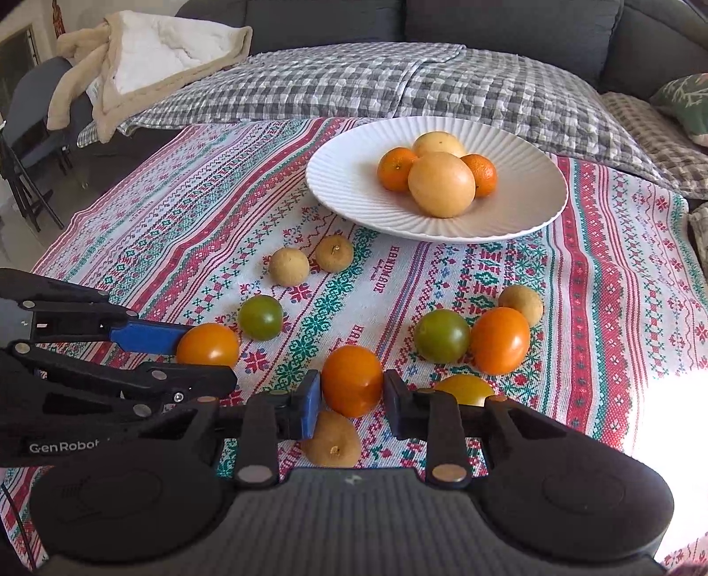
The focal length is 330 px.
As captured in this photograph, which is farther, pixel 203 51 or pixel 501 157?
pixel 203 51

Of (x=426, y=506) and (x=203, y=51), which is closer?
(x=426, y=506)

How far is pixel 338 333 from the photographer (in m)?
0.194

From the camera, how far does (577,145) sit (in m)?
0.281

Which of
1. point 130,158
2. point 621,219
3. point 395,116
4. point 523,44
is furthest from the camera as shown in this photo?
point 130,158

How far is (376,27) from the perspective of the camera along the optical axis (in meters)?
0.692

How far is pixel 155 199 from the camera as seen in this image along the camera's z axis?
341 mm

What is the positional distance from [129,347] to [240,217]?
162mm

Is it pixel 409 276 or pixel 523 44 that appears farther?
pixel 523 44

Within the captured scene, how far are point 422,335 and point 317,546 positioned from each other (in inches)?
5.29

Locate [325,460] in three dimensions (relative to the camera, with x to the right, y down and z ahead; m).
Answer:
(-0.011, 0.070, 0.132)

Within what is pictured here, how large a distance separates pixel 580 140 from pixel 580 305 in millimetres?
238

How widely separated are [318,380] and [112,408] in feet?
0.267

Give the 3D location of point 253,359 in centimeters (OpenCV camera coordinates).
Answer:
(-5.8, 3.5, 19.0)

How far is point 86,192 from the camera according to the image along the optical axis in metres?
1.288

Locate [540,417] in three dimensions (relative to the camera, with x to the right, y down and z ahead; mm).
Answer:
(52, 32, 76)

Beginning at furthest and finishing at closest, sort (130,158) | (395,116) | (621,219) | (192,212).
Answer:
(130,158)
(395,116)
(192,212)
(621,219)

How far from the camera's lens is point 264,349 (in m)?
0.194

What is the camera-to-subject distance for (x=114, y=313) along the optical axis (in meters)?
0.138

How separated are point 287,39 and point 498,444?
1.154 m

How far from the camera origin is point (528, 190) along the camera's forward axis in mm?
228

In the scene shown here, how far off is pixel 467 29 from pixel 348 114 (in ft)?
1.826

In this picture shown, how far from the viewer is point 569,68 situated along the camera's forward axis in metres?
0.508
